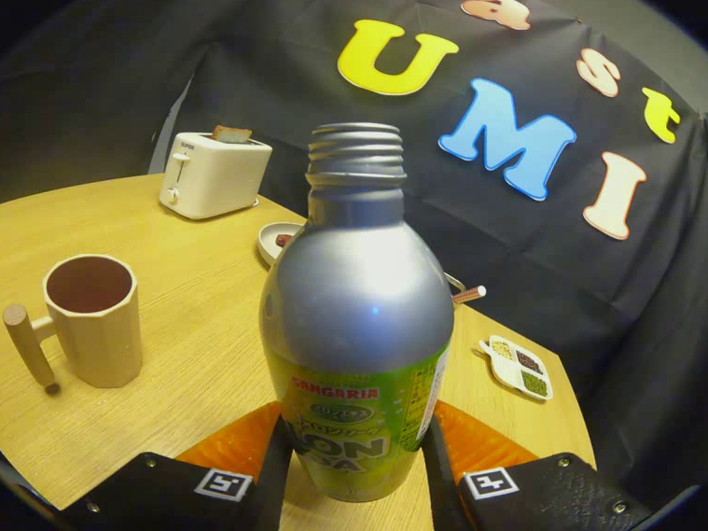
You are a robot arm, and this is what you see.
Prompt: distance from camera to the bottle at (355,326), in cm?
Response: 7.3 cm

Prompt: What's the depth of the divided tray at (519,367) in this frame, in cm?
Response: 44.7 cm

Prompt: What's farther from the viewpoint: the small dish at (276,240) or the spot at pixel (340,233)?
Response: The small dish at (276,240)

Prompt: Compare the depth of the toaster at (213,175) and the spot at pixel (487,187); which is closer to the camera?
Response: The toaster at (213,175)

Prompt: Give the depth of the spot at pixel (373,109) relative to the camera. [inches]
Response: 29.3 in

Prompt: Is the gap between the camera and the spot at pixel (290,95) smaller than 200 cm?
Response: Yes

